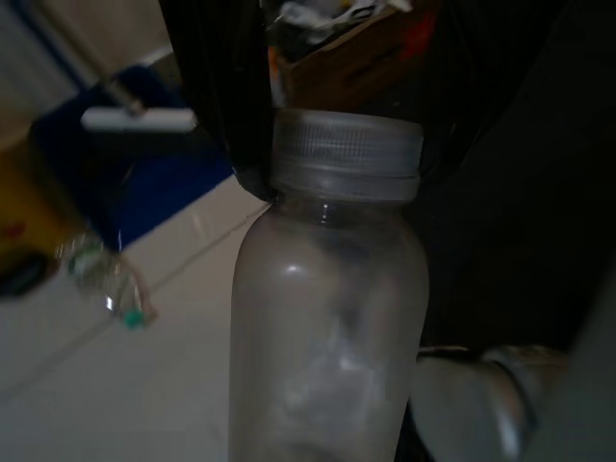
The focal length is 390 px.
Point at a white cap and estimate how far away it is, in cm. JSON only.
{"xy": [341, 156], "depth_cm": 7.9}
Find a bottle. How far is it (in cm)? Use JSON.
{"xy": [103, 276], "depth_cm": 55.7}
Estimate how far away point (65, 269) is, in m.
0.58
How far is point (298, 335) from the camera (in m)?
0.10
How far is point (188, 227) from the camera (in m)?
0.61
